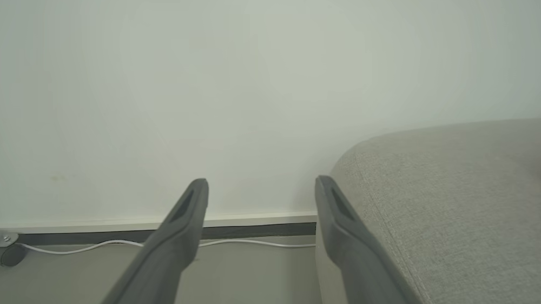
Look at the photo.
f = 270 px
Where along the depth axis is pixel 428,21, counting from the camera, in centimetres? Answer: ~41.9 centimetres
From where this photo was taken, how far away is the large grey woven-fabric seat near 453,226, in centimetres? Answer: ~20.6 centimetres
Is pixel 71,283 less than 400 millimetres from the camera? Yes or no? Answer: no
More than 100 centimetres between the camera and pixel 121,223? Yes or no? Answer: no
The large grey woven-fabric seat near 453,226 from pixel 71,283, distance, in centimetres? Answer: ~73.6 centimetres
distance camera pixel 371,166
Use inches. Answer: ~12.3 inches
